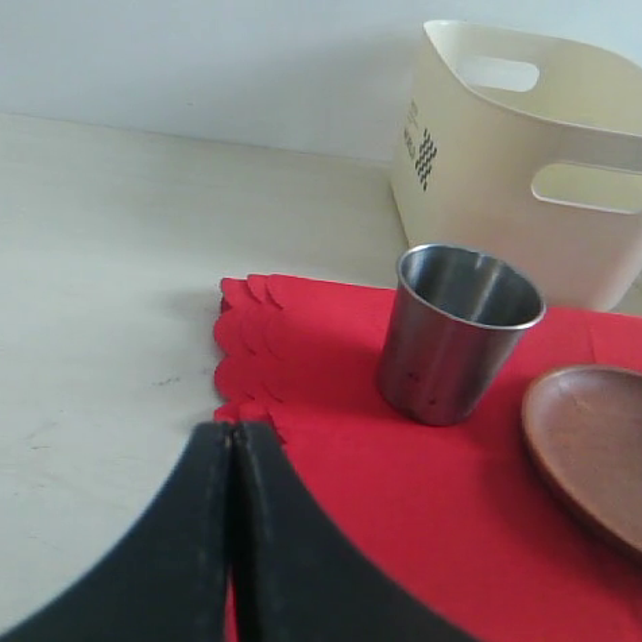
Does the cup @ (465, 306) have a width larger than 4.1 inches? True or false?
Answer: false
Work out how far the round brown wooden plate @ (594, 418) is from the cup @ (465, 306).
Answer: My estimate is 9.2 centimetres.
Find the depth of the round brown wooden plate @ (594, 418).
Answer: Depth: 36.2 centimetres.
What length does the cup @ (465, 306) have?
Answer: About 9.4 centimetres, I think.
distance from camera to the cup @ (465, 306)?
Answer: The camera is 36.1 centimetres from the cup @ (465, 306).
